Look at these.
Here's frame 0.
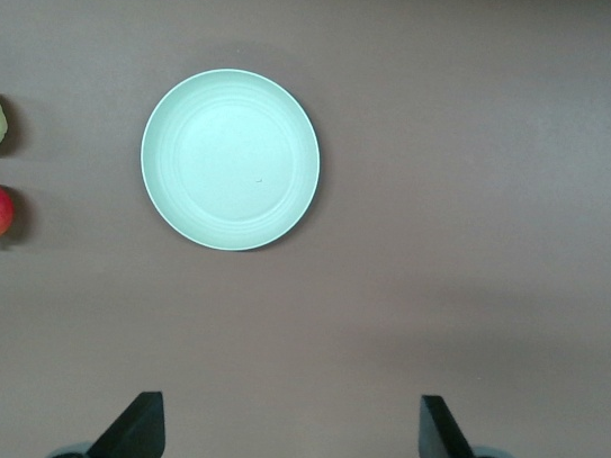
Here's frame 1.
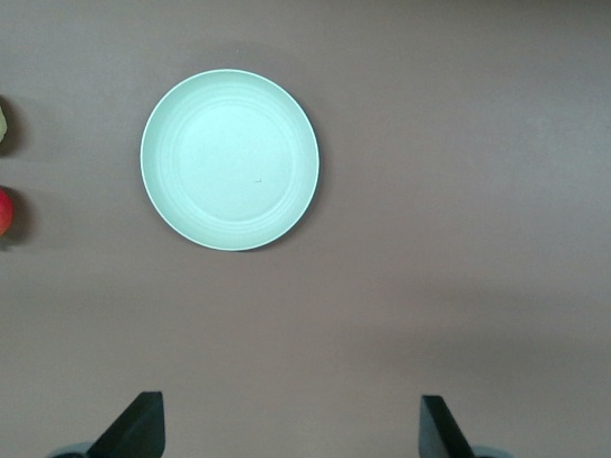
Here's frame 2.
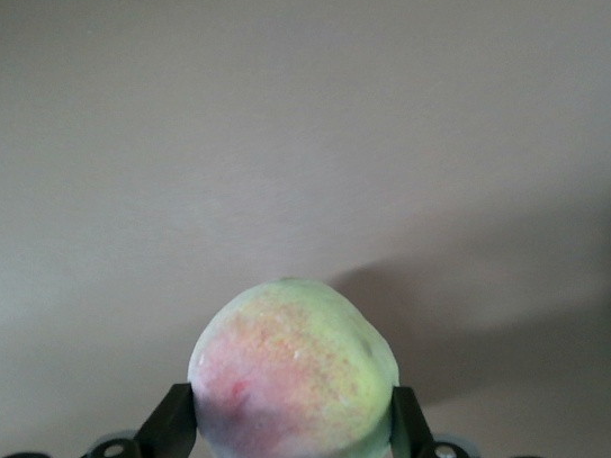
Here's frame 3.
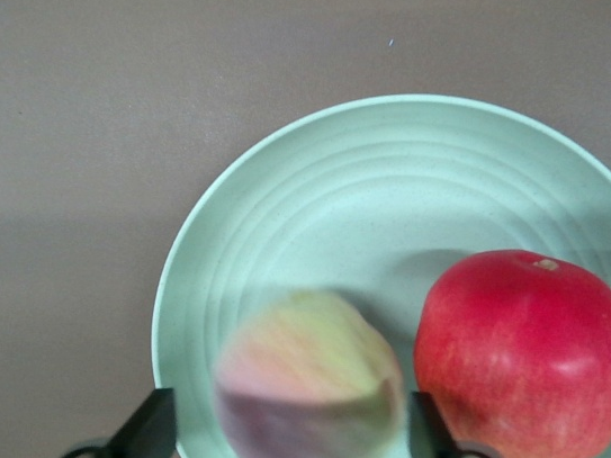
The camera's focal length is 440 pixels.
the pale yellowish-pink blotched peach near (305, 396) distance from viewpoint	15 cm.
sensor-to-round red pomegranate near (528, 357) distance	13 cm.
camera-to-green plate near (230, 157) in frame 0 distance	57 cm.
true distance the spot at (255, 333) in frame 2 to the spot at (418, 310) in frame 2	12 cm.
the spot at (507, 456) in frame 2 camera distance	22 cm.
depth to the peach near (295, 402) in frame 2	13 cm.
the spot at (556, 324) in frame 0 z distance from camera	57 cm.
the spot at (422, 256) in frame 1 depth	58 cm.
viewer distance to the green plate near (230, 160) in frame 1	57 cm.
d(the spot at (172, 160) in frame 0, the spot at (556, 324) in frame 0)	56 cm.
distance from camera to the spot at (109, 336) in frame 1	61 cm.
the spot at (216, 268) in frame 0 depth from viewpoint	59 cm.
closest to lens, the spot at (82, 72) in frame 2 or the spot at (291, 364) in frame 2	The spot at (291, 364) in frame 2.
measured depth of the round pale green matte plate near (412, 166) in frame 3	19 cm.
